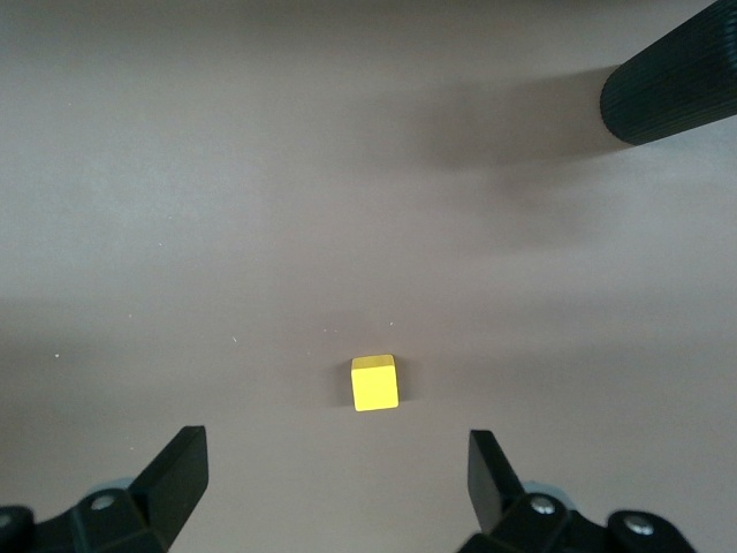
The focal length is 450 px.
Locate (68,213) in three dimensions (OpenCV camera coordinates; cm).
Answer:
(-35.9, -7.7, 52.4)

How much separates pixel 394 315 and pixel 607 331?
0.26m

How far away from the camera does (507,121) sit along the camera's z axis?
515 mm

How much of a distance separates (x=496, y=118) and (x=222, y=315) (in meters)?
0.40

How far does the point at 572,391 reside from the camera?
55.2 cm

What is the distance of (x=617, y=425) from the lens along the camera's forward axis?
0.56 meters

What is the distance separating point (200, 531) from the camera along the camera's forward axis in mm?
571

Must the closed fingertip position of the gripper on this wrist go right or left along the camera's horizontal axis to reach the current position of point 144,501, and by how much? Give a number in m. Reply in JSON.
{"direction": "left", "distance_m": 0.047}

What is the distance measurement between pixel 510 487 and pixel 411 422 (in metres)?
0.46

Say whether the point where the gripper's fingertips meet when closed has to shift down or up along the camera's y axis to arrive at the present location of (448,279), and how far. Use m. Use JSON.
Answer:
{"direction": "up", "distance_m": 0.058}

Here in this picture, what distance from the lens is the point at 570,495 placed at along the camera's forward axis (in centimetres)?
56.8

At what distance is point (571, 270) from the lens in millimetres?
535

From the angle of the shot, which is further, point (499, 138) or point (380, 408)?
point (380, 408)

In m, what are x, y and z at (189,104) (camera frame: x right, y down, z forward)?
(-0.210, -0.201, 0.511)

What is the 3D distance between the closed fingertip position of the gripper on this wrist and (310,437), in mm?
423

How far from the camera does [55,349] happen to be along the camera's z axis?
542 millimetres

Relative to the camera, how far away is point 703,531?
575mm

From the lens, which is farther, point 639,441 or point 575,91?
point 639,441

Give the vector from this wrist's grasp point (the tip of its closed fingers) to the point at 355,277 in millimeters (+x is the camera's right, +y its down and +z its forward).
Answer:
(-8, -61, 371)

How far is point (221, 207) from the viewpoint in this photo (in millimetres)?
524

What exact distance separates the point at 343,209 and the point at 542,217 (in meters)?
0.24

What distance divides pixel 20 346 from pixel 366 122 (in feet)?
1.64

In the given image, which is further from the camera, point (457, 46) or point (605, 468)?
point (605, 468)

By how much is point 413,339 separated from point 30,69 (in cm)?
54.2

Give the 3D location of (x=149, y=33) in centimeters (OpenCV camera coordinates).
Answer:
(-25.3, -27.8, 50.2)
